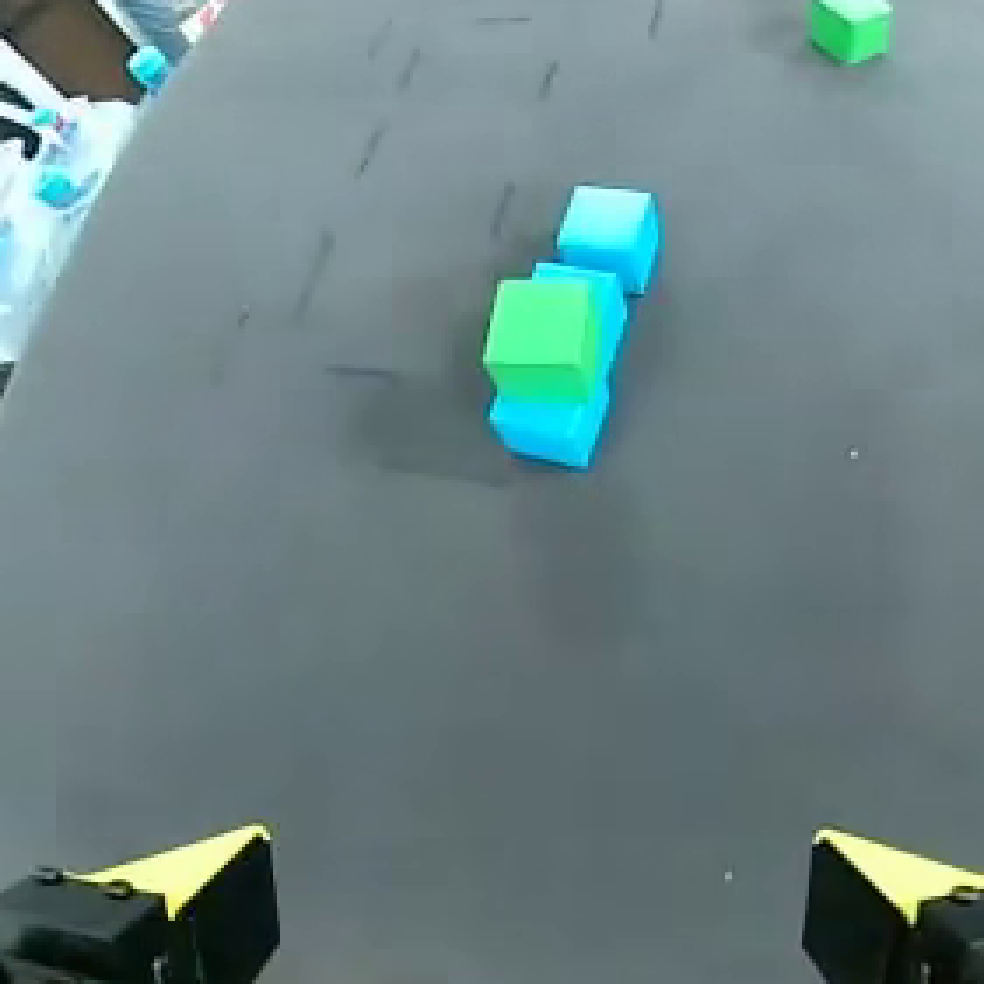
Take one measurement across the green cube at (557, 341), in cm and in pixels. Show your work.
Physical span ≈ 3.3 cm
Opposite edges: (488, 341), (597, 341)
Span in pixels = 597 - 488 = 109 px
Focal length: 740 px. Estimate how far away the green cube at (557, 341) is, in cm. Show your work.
Distance from the camera = focal length · physical span / span in pixels = 740 · 3.3 / 109 = 22.4 cm
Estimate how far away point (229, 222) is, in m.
0.333
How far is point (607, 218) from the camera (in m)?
0.248
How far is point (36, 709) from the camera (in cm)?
30.0
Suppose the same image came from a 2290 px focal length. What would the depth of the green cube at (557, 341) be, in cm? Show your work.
Distance from the camera = focal length · physical span / span in pixels = 2290 · 3.3 / 109 = 69.3 cm
